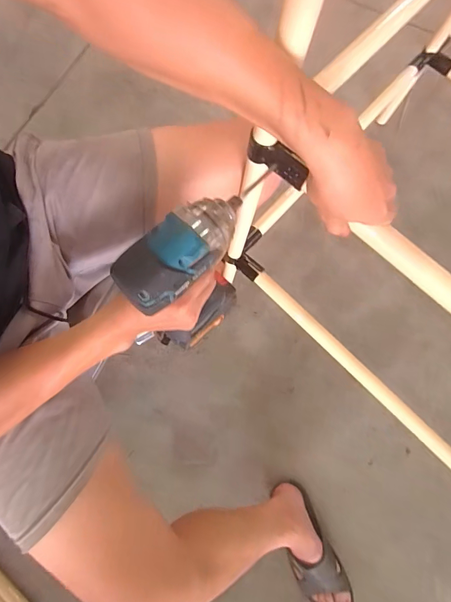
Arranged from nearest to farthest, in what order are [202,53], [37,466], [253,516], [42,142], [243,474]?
[202,53]
[37,466]
[42,142]
[253,516]
[243,474]

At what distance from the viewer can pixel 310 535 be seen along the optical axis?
2.582 feet

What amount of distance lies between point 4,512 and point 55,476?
69 millimetres

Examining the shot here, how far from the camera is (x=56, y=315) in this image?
459 millimetres

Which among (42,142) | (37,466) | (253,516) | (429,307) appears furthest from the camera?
(429,307)

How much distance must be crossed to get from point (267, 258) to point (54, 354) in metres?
0.665

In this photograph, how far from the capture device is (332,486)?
89.9cm

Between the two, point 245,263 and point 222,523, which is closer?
point 222,523

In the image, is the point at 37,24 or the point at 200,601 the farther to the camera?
the point at 37,24

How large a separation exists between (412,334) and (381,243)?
0.683 meters

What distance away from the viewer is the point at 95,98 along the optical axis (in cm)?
104.9

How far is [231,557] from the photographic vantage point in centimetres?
58.9

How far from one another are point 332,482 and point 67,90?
1208mm

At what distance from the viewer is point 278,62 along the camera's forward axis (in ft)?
0.874

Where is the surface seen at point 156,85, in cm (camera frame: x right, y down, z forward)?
(-20.2, -62.7, 107.5)

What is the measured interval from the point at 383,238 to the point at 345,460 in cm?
67.0

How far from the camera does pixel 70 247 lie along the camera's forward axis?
0.468m

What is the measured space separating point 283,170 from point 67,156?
0.866 feet

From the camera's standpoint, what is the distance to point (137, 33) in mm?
242

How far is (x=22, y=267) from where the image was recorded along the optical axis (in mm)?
420

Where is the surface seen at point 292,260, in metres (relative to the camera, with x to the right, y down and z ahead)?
(0.168, -0.106, 0.996)

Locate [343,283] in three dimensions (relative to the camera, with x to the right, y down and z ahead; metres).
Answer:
(0.297, -0.047, 1.015)

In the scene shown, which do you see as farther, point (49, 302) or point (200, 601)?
point (200, 601)
